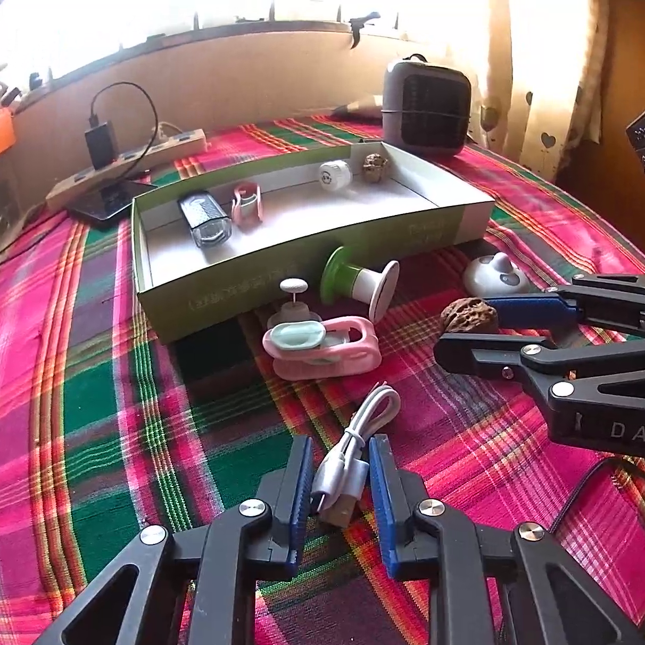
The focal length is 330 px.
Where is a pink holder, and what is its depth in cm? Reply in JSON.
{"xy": [359, 356], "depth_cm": 13.7}
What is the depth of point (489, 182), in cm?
32.4
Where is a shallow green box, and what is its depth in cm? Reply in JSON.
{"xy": [199, 289], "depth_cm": 14.0}
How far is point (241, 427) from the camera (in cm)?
13.2
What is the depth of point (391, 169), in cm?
28.2
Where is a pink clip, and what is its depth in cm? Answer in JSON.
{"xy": [247, 207], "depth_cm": 21.9}
